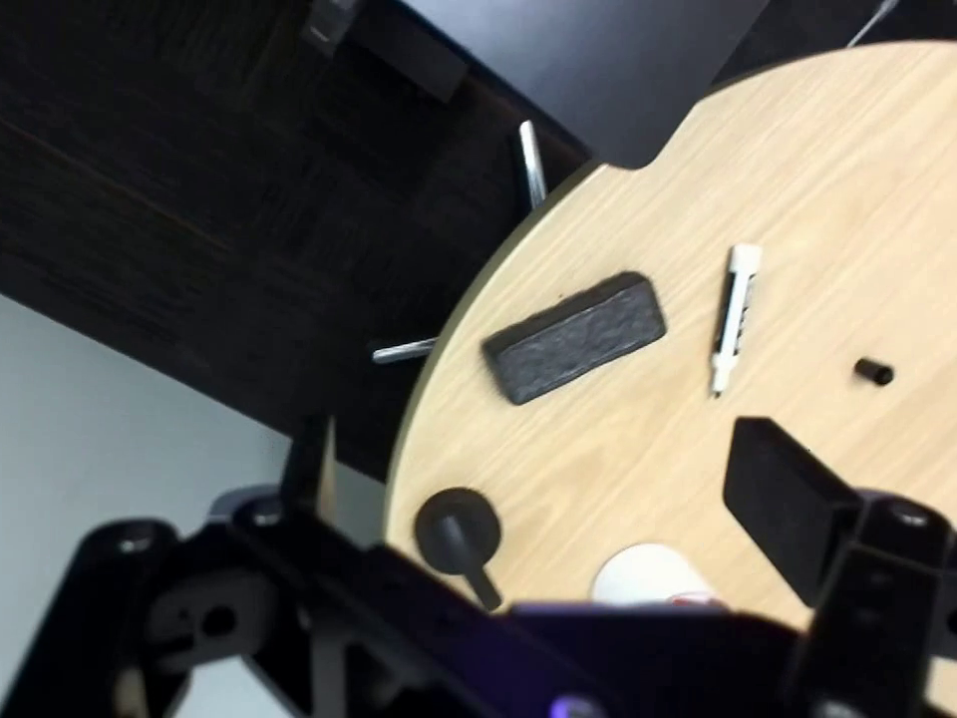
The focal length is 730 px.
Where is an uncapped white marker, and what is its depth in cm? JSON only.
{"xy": [733, 310], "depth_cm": 54.2}
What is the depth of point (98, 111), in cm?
115.7
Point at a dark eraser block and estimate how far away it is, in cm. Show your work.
Position in the image: (579, 340)
Edge pixels: (493, 376), (656, 298)
Size in pixels = sqrt((656 - 493)^2 + (376 - 298)^2) = 181 px
True size: about 12.7 cm
Depth = focal length * true size / size in pixels = 730 * 12.7 / 181 = 51.2 cm
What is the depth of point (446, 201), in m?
1.282
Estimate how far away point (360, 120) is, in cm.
121.1
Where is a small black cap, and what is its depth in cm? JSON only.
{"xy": [873, 371], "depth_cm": 57.7}
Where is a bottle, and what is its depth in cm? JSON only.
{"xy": [643, 574], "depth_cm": 59.3}
